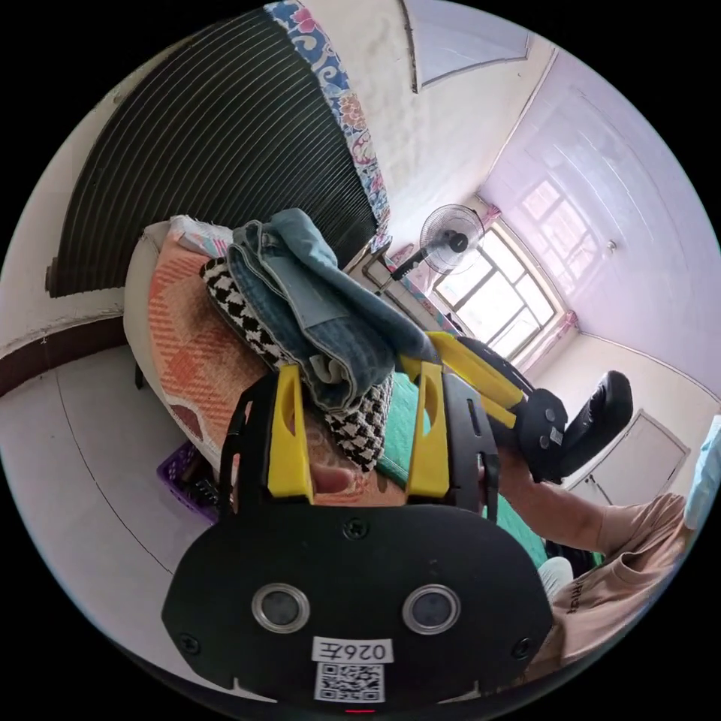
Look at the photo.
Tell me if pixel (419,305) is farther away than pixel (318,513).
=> Yes
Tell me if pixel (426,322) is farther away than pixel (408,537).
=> Yes
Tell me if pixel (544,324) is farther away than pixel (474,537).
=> Yes
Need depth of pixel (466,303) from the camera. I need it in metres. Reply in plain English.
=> Close to 3.75 m.
